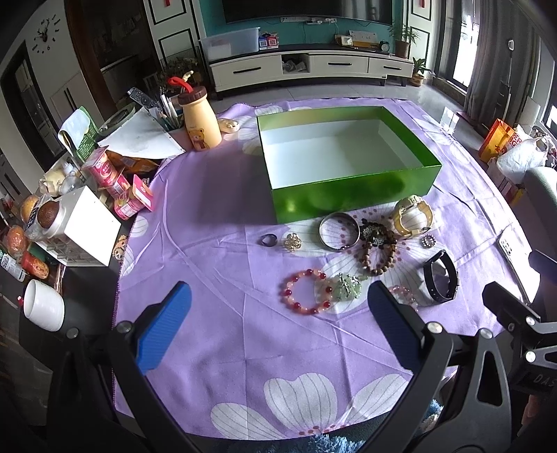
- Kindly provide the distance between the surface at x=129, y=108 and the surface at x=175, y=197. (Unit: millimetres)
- around 353 mm
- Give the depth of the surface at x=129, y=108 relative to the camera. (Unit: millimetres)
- around 426 mm
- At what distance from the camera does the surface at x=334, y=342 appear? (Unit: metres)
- around 0.210 m
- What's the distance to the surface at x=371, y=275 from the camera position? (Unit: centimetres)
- around 25.3 cm
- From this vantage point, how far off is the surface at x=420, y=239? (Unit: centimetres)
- around 27.2 cm
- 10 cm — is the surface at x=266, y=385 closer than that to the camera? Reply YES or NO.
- NO
